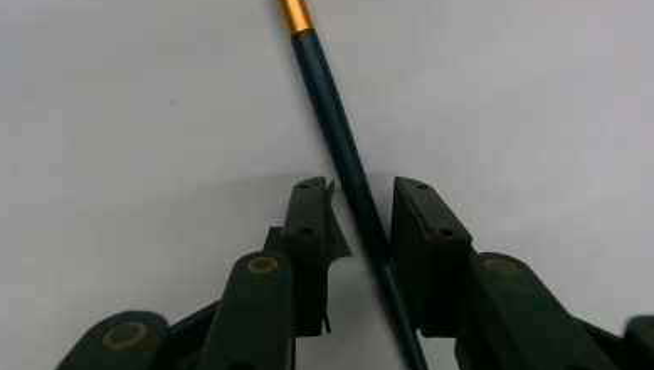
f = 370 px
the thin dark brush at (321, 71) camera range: 10.2 centimeters
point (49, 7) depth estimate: 10.0 centimeters
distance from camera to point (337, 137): 10.4 centimeters
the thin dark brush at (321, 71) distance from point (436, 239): 5.7 centimeters
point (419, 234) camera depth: 7.4 centimeters
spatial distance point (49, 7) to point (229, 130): 5.9 centimeters
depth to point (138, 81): 10.3 centimeters
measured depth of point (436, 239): 6.9 centimeters
